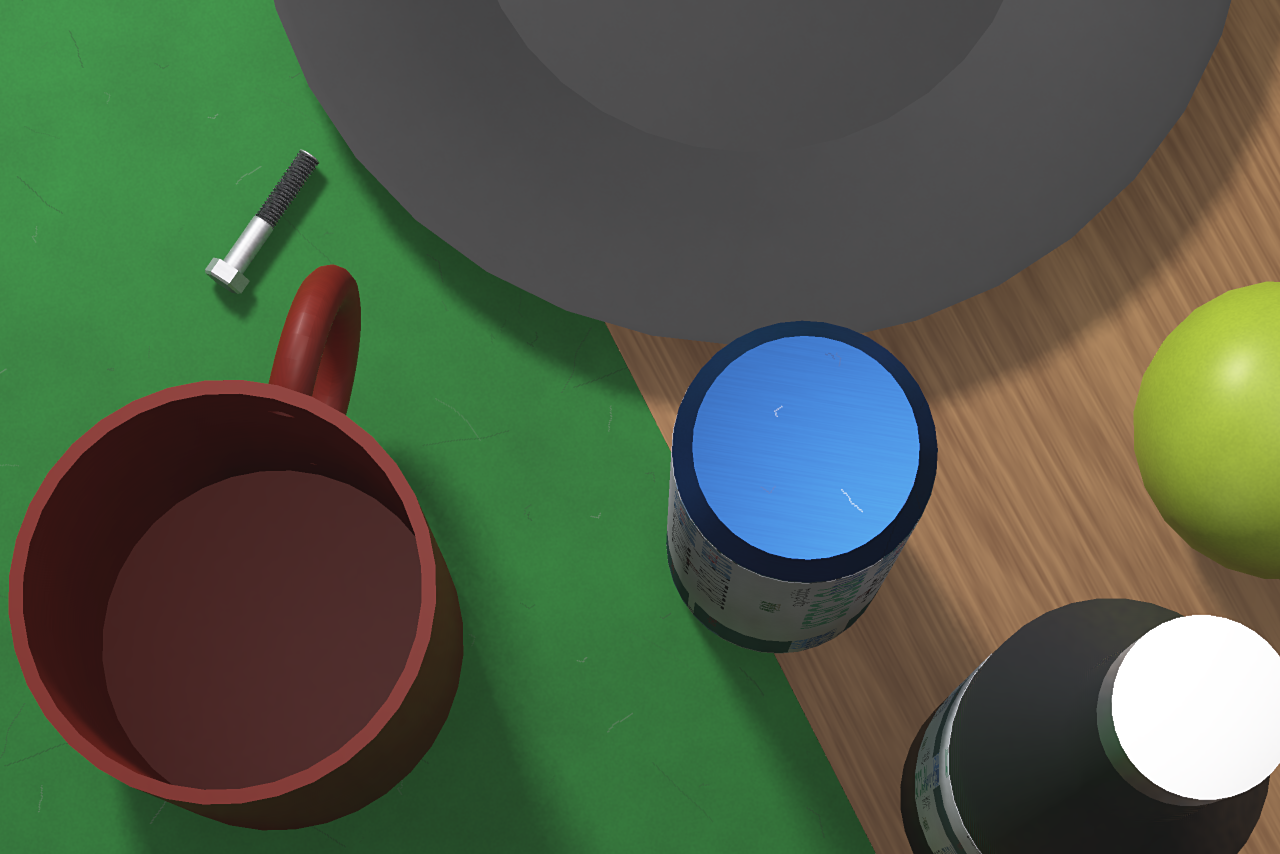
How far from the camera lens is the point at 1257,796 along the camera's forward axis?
0.572 metres

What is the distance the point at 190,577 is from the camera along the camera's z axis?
0.724m

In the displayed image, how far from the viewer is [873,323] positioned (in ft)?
2.362

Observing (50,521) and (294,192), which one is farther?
(294,192)

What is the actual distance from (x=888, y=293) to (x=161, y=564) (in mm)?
186

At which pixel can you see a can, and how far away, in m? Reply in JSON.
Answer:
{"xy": [795, 483], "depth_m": 0.596}

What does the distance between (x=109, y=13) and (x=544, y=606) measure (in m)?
0.185

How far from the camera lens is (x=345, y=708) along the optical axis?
71.8cm

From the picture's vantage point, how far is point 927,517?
730 millimetres

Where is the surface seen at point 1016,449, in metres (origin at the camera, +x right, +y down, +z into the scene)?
(0.091, 0.005, 0.733)

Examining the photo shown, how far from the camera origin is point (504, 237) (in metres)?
0.726

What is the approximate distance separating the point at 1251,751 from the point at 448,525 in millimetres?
283

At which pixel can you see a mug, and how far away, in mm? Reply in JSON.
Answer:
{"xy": [241, 591], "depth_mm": 724}

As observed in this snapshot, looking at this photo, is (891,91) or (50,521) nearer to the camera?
(50,521)

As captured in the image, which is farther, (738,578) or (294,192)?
(294,192)

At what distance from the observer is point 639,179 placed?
29.03 inches

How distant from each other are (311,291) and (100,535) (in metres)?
0.081

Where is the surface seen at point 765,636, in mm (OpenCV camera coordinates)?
(29, 48, 688)

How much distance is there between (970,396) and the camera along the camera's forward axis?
0.736 metres
